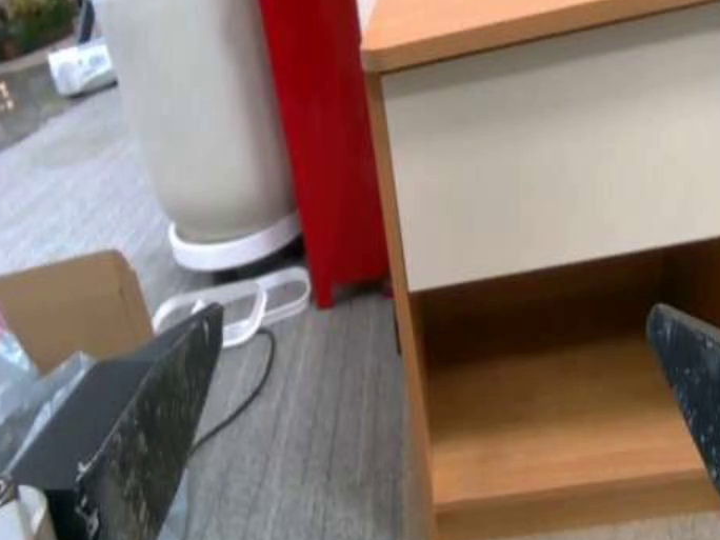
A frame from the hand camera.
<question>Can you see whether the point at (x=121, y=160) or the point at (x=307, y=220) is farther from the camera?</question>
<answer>point at (x=121, y=160)</answer>
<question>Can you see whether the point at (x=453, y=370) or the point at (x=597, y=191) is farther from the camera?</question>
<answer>point at (x=453, y=370)</answer>
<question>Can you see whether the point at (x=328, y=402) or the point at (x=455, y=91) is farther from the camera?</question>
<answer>point at (x=328, y=402)</answer>
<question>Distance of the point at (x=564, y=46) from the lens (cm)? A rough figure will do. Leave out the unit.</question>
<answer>38</answer>
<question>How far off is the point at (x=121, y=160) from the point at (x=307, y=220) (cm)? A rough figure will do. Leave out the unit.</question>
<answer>156</answer>
